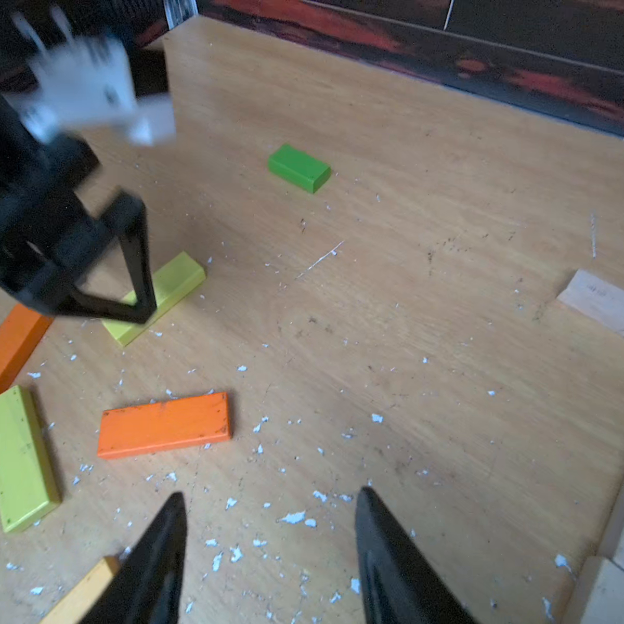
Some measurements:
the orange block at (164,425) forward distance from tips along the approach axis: 11.7 cm
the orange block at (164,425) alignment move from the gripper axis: left 6.8 cm, down 8.5 cm
